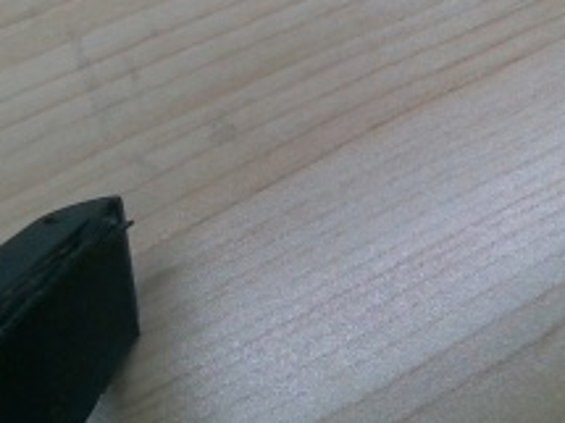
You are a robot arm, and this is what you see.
When you look at this picture and think about how far things are from the camera, which would you say is nearer, pixel <24, 306> or pixel <59, 132>?
pixel <24, 306>
How far into the scene is pixel <203, 237>, counting from the camera?
4.2in
Is pixel <214, 38> at less than 9.3in from the camera?
yes
Distance, pixel <537, 9> to pixel <214, 38>?
2.8in
Tell me the distance between the camera and pixel <143, 119>.
4.7in
What is the distance between the camera and pixel <245, 224>?
4.2in
